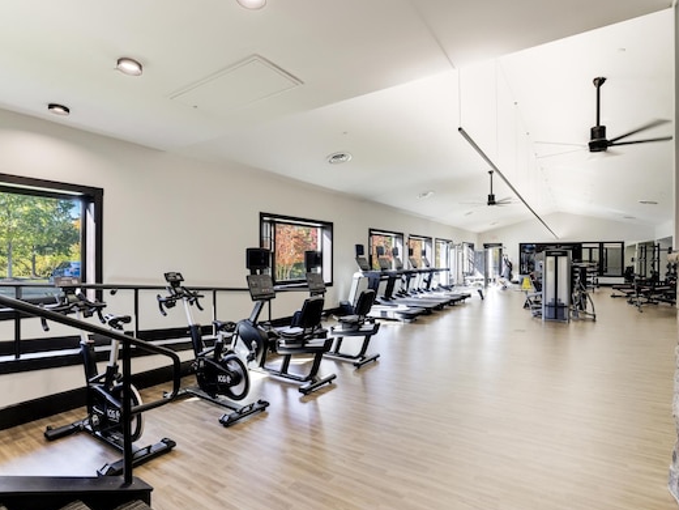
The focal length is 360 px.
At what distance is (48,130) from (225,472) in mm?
3900

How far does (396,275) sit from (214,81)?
7.42 metres

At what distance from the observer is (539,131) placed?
6905mm

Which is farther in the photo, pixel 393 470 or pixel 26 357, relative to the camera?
pixel 26 357

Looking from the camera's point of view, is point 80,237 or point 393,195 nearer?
point 80,237

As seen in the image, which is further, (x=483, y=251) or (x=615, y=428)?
(x=483, y=251)

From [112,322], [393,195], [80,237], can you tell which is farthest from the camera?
[393,195]

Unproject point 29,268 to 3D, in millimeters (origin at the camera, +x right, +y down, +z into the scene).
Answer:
(-3358, 155, 4062)

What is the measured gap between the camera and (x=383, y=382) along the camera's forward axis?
429 cm

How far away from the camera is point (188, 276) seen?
17.6 ft

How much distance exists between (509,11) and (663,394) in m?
4.13

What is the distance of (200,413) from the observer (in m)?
3.54

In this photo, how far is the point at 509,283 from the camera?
18.8 metres

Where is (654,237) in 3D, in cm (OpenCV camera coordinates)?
(1443, -79, 1594)

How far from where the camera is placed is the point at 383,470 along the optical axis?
97.0 inches

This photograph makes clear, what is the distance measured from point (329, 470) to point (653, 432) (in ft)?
8.96

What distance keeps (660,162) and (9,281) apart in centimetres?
1086

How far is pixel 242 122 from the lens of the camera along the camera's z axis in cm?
384

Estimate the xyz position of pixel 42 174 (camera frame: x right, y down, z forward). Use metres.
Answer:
(-3.11, -0.84, 3.95)

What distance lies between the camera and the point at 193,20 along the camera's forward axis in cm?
227

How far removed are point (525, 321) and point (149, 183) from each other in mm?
8146

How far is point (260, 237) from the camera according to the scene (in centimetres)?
662

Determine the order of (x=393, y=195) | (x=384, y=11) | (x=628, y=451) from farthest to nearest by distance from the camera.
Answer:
(x=393, y=195)
(x=628, y=451)
(x=384, y=11)
